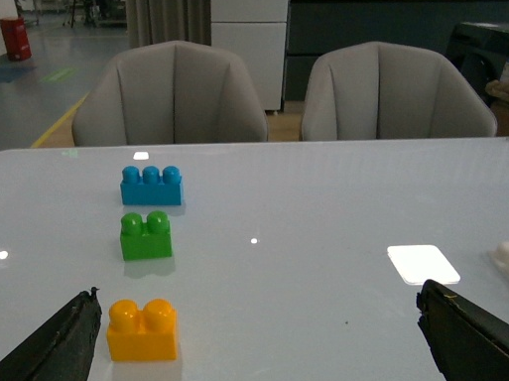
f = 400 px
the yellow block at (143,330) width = 2.5 inches
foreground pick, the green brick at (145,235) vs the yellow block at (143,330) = the yellow block
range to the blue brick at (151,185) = 24.4 inches
